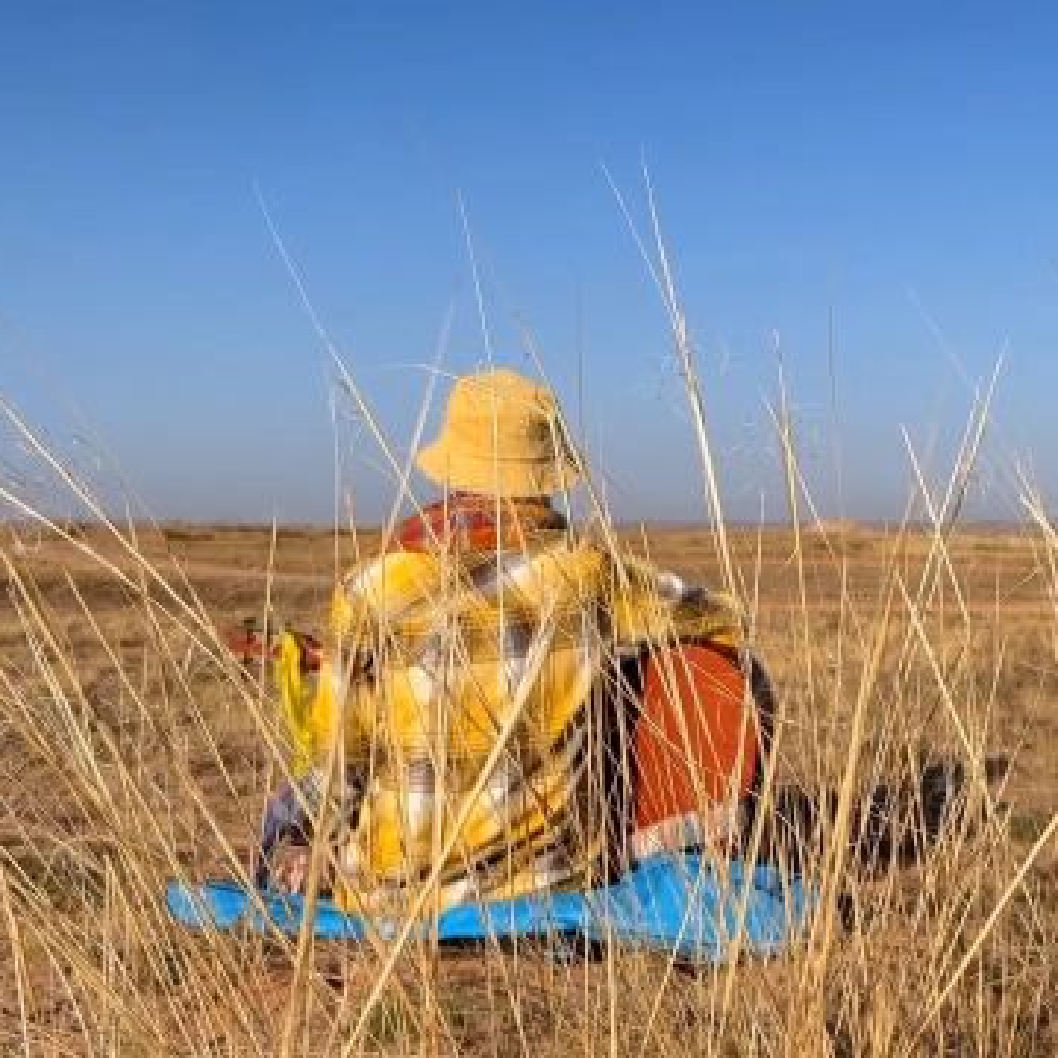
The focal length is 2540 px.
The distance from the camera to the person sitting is 15.4 feet.
